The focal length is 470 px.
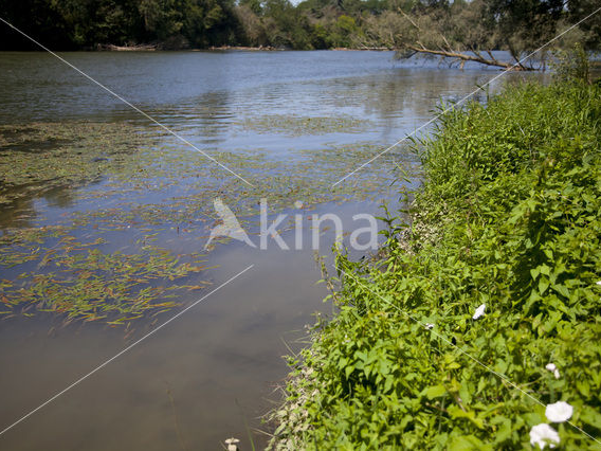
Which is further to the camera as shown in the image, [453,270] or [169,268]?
[169,268]

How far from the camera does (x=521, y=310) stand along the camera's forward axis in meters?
2.65

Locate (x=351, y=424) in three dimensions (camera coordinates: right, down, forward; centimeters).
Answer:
(23, 89, 210)

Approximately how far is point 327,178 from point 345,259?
15.1 ft

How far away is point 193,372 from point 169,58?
4527cm

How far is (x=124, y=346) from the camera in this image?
353 centimetres

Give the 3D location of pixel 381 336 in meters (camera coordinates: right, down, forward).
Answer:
(0.41, 0.56, 2.40)

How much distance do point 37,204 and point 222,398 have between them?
4.74m

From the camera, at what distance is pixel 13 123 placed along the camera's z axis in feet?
39.0

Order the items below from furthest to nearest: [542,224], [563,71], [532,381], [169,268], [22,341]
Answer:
1. [563,71]
2. [169,268]
3. [22,341]
4. [542,224]
5. [532,381]

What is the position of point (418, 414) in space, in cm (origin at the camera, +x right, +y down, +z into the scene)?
(50, 81, 202)

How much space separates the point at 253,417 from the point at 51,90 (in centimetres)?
1919

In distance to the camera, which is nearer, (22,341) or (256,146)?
(22,341)

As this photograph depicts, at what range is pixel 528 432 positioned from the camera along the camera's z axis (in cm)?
166

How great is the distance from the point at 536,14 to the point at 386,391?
18599 mm

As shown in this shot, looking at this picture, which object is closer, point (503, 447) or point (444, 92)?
point (503, 447)

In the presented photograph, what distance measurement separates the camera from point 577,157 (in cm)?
386

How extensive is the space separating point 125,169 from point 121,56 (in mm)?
39383

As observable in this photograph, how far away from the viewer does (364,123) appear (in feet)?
41.6

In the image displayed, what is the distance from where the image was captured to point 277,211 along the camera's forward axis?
6.28 meters

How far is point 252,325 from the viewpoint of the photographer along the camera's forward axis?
380 centimetres

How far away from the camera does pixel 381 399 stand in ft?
7.30

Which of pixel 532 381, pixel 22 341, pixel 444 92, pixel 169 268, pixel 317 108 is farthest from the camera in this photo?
pixel 444 92
